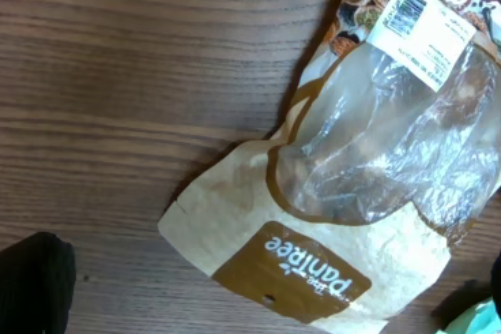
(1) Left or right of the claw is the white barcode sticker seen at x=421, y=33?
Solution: Right.
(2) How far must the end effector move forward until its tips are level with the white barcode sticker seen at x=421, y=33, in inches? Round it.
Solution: Roughly 6 inches.
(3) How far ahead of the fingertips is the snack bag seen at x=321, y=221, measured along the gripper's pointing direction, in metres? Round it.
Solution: Roughly 0.10 metres.
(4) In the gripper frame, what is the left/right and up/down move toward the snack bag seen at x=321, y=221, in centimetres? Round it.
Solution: Right 2 centimetres / down 8 centimetres.
